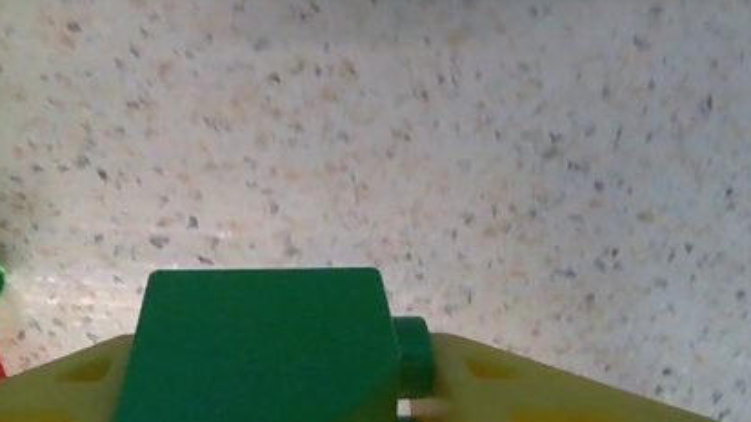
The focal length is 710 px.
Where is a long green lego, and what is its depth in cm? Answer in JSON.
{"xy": [255, 419], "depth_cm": 7.1}
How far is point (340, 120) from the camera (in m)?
0.16
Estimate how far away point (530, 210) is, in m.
0.17
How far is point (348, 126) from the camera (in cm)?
16.2
